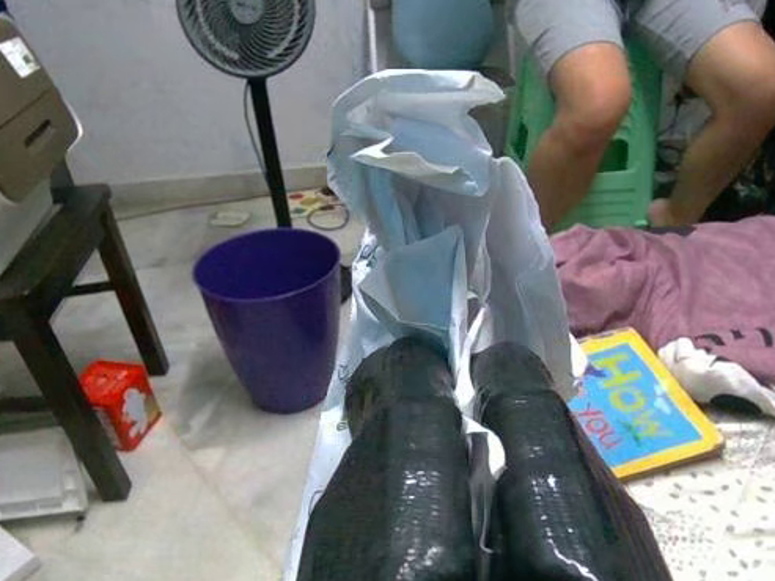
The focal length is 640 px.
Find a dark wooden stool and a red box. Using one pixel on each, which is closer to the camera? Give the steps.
Dark wooden stool: at (32, 291), depth ≈ 86.2 cm
Red box: at (120, 402), depth ≈ 111.1 cm
Comparison: 86.2 < 111.1
Answer: dark wooden stool
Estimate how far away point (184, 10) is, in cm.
112.6
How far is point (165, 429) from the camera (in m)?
1.201
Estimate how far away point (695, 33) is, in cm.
111.1
